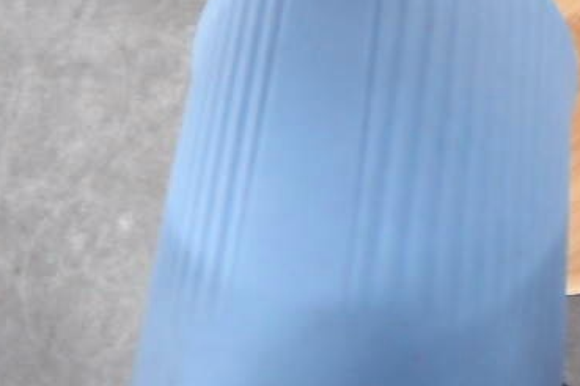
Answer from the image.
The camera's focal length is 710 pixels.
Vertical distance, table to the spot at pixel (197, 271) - 7 in.
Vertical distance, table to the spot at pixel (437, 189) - 7 in.
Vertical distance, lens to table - 10 in.
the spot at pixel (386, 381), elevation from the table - 7 in.
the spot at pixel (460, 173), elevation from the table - 7 in.
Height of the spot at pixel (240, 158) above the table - 7 in.
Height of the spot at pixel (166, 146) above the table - 0 in.
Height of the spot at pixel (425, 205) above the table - 7 in.
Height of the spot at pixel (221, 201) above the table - 7 in.
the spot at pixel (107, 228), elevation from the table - 0 in.
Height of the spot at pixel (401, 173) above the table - 7 in.
